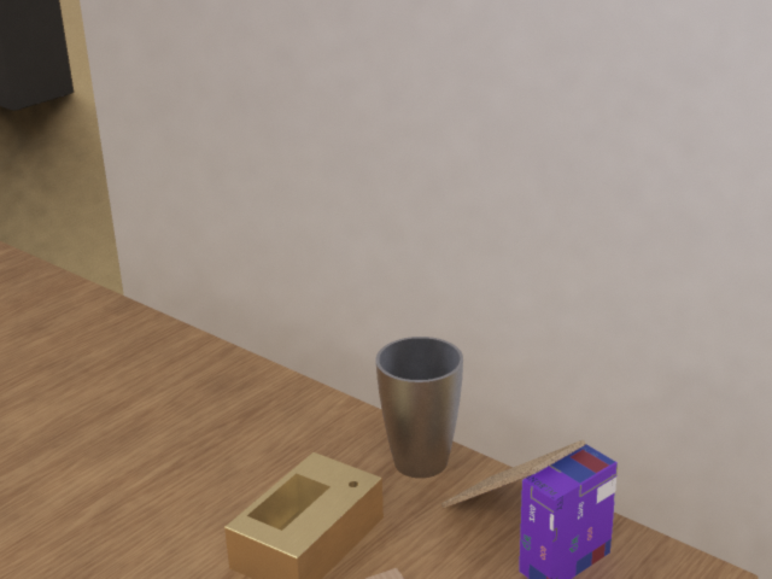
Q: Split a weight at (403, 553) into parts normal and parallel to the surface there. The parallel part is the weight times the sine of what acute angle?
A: about 0 degrees
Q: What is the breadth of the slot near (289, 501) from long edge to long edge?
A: about 34 mm
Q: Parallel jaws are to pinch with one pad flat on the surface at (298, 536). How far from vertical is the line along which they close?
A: about 0 degrees
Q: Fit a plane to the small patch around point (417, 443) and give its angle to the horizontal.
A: about 81 degrees
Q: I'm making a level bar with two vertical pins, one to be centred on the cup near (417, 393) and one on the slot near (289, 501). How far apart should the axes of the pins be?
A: about 145 mm
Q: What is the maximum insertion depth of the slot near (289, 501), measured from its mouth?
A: about 37 mm
